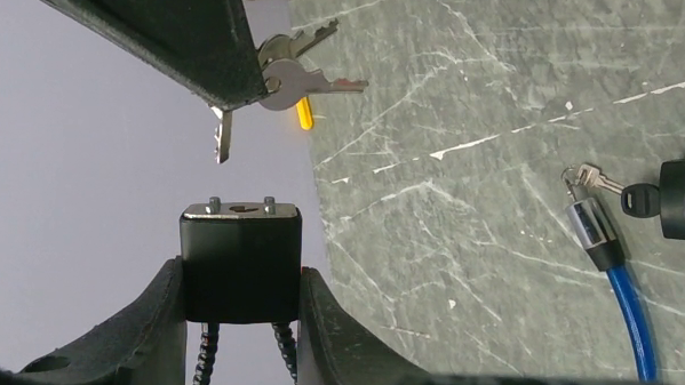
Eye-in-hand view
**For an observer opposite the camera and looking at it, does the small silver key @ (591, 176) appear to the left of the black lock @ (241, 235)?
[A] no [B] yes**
B

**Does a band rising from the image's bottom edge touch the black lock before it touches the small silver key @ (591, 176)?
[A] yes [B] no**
A

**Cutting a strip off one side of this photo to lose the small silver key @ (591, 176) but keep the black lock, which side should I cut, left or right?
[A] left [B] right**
B

